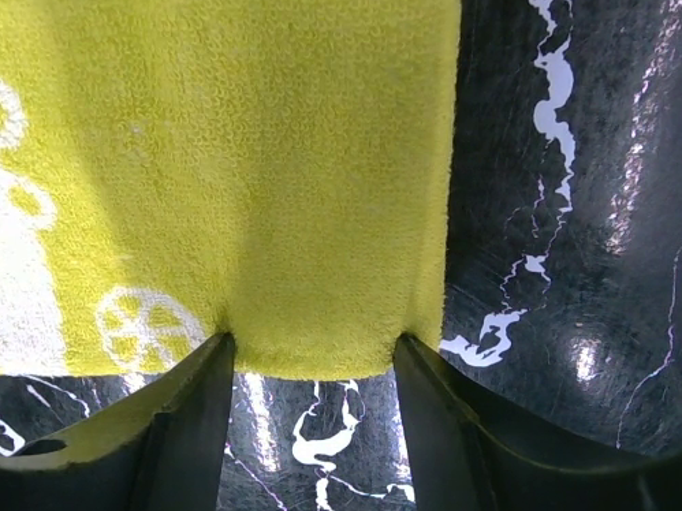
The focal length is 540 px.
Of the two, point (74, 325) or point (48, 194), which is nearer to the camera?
point (48, 194)

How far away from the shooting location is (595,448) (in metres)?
0.073

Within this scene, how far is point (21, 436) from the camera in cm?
19.5

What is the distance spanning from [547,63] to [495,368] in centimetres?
8.4

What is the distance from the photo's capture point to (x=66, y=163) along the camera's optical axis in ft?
0.374

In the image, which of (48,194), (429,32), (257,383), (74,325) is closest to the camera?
(429,32)

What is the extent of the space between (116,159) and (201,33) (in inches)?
1.31

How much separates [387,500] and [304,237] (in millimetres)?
125

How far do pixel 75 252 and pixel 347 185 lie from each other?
2.71 inches

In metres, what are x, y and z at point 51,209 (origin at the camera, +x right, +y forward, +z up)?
(-0.067, 0.121, 0.011)

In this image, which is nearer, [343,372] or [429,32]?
[429,32]

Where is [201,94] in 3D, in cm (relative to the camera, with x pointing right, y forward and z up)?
(-2.7, 10.5, 3.1)

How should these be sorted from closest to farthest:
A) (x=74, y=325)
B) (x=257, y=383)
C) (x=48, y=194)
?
(x=48, y=194), (x=74, y=325), (x=257, y=383)

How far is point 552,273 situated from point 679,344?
4.3cm

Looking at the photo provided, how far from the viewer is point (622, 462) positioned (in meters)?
0.064

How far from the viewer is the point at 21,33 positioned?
10.0cm

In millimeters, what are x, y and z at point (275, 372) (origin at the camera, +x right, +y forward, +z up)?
(-18, 146, -32)

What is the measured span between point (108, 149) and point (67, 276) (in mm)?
40

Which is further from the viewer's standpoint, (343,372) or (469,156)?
(343,372)

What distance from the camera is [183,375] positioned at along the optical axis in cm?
11.0

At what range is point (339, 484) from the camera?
193mm

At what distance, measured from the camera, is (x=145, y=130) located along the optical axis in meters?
0.109

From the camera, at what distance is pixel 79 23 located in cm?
9.8
